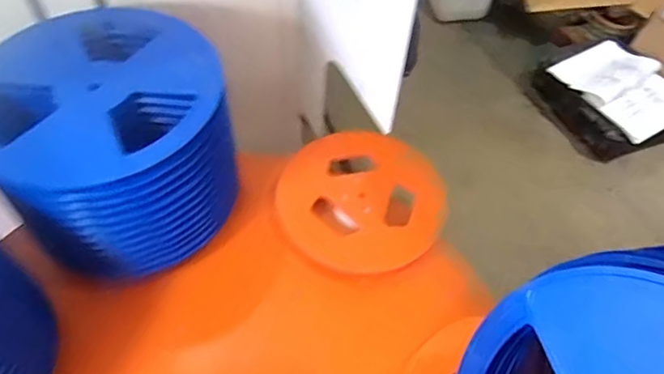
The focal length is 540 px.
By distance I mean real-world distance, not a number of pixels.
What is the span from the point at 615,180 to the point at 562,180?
147mm

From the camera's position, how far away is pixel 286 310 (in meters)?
0.772

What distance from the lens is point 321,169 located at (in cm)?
89.9

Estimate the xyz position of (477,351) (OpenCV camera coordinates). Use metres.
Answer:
(0.139, 0.157, 0.511)

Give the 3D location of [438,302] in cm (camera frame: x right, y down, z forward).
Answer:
(16.0, 17.3, 80.4)

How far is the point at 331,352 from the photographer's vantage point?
29.50 inches

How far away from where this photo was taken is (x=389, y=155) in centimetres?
92.1

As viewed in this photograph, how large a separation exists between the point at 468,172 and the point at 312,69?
0.734 m

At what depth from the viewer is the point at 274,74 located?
109.6 centimetres

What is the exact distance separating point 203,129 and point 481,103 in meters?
1.271

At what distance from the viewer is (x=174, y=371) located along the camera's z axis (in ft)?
2.429

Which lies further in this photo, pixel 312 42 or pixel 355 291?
pixel 312 42

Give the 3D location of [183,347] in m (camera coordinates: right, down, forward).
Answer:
(-0.210, 0.227, 0.758)

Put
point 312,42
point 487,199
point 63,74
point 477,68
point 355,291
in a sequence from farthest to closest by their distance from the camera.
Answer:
1. point 477,68
2. point 487,199
3. point 312,42
4. point 355,291
5. point 63,74

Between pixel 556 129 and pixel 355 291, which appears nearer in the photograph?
pixel 355 291

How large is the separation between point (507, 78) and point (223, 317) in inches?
56.11

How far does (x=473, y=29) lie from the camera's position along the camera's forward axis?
2.022 metres

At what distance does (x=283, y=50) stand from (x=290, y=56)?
0.064 ft

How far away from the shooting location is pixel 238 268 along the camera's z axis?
804mm

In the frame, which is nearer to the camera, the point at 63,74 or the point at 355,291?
the point at 63,74

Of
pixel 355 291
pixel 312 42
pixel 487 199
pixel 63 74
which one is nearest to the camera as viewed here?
pixel 63 74

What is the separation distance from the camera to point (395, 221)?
85.7cm

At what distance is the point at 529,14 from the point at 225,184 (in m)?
1.462
